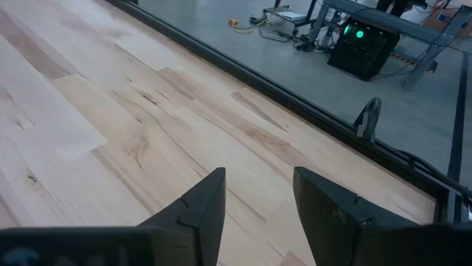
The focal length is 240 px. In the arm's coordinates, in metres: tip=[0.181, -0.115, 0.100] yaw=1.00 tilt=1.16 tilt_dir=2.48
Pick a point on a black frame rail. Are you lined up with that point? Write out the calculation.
Black frame rail: pixel (451, 195)
Spot straight below the gripper: (219, 263)
Gap right in the picture ≈ 0.265 m
Gap up in the picture ≈ 0.081 m
Picture right, in the arm's axes = (cos(yaw), sin(yaw)) = (cos(1.00), sin(1.00)) = (0.540, 0.841)
Picture up, in the arm's axes = (-sin(yaw), cos(yaw)) = (-0.841, 0.540)
Move = gap right × picture right + gap up × picture up = 0.265 × (0.540, 0.841) + 0.081 × (-0.841, 0.540) = (0.075, 0.267) m
New position = tip + move = (0.181, -0.115) + (0.075, 0.267) = (0.256, 0.152) m
Length of the move = √(0.075² + 0.267²) = 0.277 m
Lined up (within 0.02 m)? 0.277 ≥ 0.02, so no
